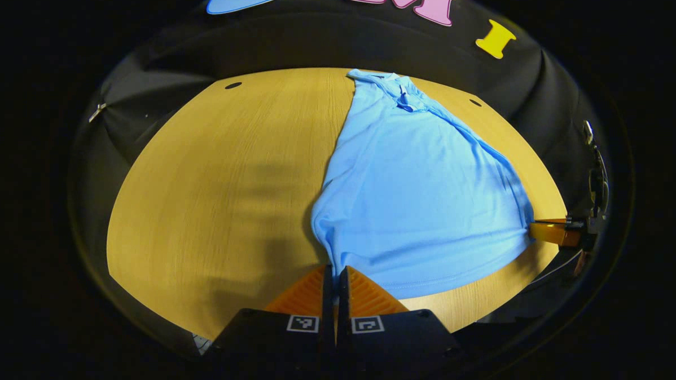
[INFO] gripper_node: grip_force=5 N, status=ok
Query: Work out how far the point at (436, 88) is from the camera's viewpoint. Use centimeters.
Result: 44.3 cm
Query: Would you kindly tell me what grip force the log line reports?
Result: The log line reports a grip force of 5 N.
Query: Distance of the point at (439, 128) from the lens? Use centimeters.
Result: 26.6 cm
Query: In terms of distance to the camera, which is greater: the point at (376, 104) or the light-blue knit shirt located at (423, 191)?
Result: the point at (376, 104)
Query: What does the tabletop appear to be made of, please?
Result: Wood or wood-effect laminate
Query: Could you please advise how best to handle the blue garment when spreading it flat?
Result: Hold it by the edges and pull gently
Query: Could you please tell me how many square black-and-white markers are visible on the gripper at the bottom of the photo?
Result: There are two square markers on the gripper.
